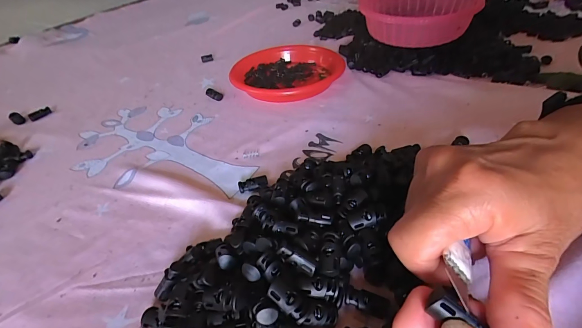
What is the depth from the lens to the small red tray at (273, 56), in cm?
47.5
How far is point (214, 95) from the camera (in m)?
0.451
